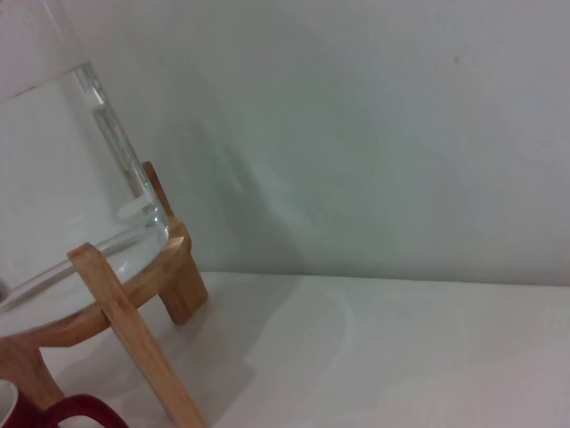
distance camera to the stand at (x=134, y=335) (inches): 12.4
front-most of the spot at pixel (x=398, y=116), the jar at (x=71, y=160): jar at (x=71, y=160)
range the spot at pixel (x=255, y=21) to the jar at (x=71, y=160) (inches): 6.3
